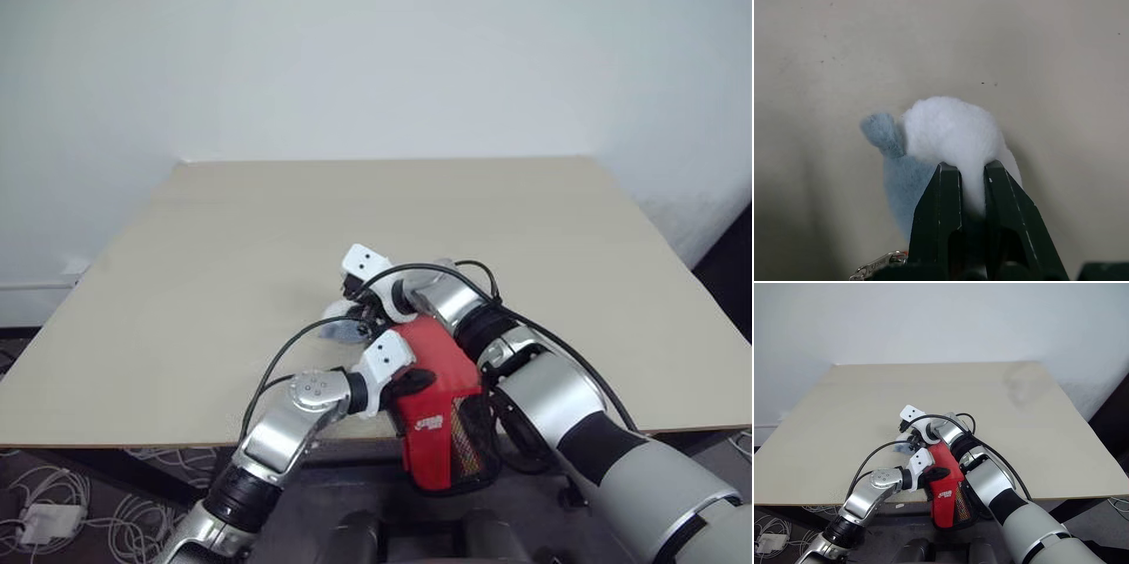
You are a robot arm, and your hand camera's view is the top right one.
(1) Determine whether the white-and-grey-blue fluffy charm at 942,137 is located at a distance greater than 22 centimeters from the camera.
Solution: no
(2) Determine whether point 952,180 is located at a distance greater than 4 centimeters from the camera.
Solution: yes
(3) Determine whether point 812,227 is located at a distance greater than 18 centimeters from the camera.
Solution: no
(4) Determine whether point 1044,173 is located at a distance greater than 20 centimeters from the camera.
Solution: no
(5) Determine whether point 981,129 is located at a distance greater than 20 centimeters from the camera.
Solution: no
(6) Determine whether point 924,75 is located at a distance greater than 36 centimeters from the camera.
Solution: no
